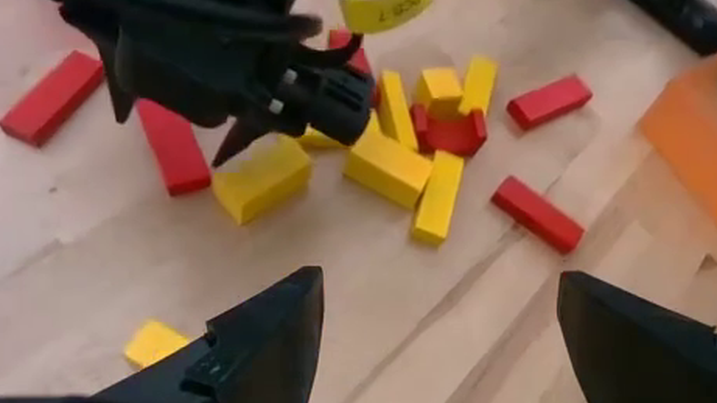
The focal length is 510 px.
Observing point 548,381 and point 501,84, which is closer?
point 548,381

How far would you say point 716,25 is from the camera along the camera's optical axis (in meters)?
0.550

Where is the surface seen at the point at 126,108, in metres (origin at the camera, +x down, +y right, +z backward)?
(-0.054, -0.134, -0.303)

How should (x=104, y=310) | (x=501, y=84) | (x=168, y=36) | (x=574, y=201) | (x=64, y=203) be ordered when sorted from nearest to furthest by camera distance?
1. (x=168, y=36)
2. (x=104, y=310)
3. (x=64, y=203)
4. (x=574, y=201)
5. (x=501, y=84)

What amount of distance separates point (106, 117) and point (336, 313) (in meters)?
0.215

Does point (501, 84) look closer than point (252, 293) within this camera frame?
No

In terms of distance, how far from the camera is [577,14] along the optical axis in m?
0.552

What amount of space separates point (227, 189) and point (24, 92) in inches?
6.59

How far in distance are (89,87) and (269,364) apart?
36.1 centimetres

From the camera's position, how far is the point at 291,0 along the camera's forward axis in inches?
9.42

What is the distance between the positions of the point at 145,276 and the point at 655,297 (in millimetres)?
383

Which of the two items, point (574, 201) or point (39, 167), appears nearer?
point (39, 167)

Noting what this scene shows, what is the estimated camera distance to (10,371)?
28.5cm

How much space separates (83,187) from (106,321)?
9.3 centimetres

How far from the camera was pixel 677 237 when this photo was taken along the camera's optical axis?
16.87 inches

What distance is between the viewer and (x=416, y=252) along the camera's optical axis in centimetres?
36.8

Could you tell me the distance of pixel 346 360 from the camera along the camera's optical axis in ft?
1.056

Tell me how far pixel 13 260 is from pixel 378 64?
0.307 m

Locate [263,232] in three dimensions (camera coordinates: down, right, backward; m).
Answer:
(0.022, -0.065, -0.352)

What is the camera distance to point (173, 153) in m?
0.353

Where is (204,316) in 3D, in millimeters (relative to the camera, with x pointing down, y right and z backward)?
(72, -95, -319)

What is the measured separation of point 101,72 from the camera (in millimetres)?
378

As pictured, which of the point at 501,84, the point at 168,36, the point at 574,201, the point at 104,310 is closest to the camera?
the point at 168,36
